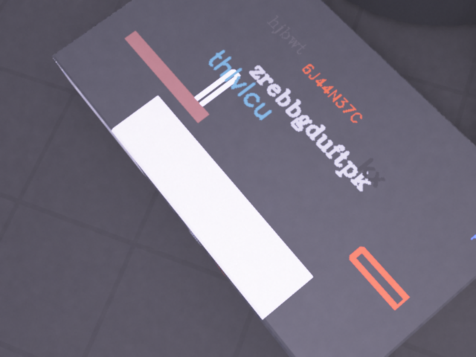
* **pixel [358, 100] z distance from camera:** 19.9 centimeters
* **pixel [323, 175] → pixel [454, 253] length:** 4.8 centimeters
* **pixel [267, 122] distance to camera:** 19.9 centimeters
* **pixel [251, 158] camera range:** 19.5 centimeters
* **depth of pixel [454, 253]:** 18.0 centimeters
